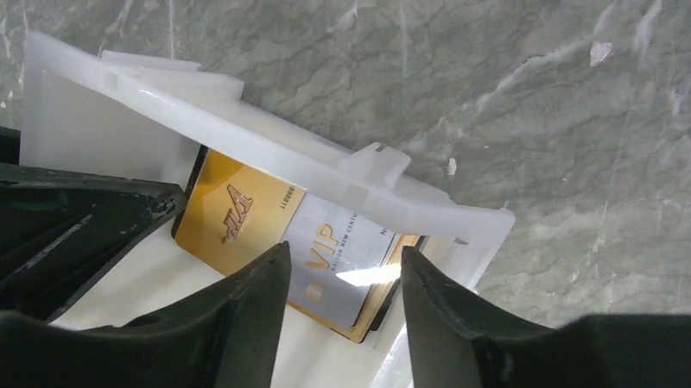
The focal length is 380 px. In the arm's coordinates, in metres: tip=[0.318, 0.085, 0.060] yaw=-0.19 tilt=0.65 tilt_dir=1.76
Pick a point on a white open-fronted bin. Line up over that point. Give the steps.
White open-fronted bin: pixel (91, 129)
Spot straight below the gripper: (368, 222)
Gap right in the image ~ -0.102 m
Gap up in the image ~ 0.048 m
Image right, in the arm's axes = (cos(yaw), sin(yaw)) = (cos(-0.19), sin(-0.19)) = (0.982, -0.189)
Image up, in the arm's axes = (-sin(yaw), cos(yaw)) = (0.189, 0.982)
Move = gap right * image right + gap up * image up = -0.102 * (0.982, -0.189) + 0.048 * (0.189, 0.982) = (-0.091, 0.066) m
Goal = tip + move = (0.318, 0.085) + (-0.091, 0.066) = (0.227, 0.151) m
Distance to move = sqrt((-0.091)**2 + 0.066**2) = 0.112 m
Lined up already (within 0.02 m)? 0.112 >= 0.02, so no
